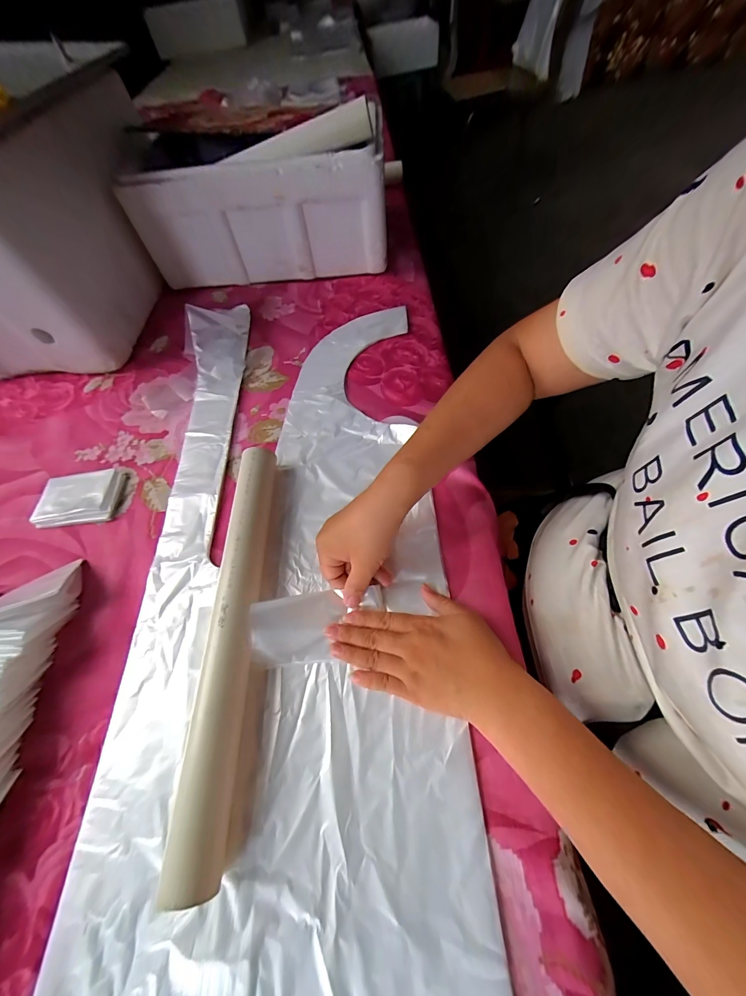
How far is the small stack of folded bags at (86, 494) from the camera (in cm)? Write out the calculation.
Endpoints: (34, 507), (123, 499)
Actual size ≈ 10.7 cm
Size in pixels = √((123 - 34)² + (507 - 499)²) = 89 px
Focal length ≈ 340 px
Depth = focal length × actual size / size in pixels = 340 × 10.7 / 89 = 40.9 cm
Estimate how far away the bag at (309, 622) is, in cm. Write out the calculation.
Endpoints: (249, 631), (383, 608)
Actual size ≈ 12.3 cm
Size in pixels = √((383 - 249)² + (631 - 608)²) = 136 px
Depth = focal length × actual size / size in pixels = 340 × 12.3 / 136 = 30.8 cm
